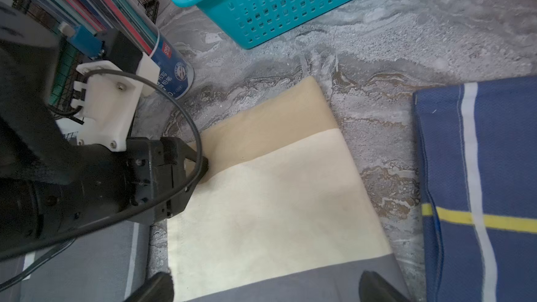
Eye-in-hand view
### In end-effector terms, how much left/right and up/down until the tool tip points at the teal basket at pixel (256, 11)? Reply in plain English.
Needs 2.1 centimetres left and 13.3 centimetres up to point at the teal basket at pixel (256, 11).

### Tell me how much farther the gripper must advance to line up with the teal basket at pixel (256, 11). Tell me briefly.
23.6 centimetres ahead.

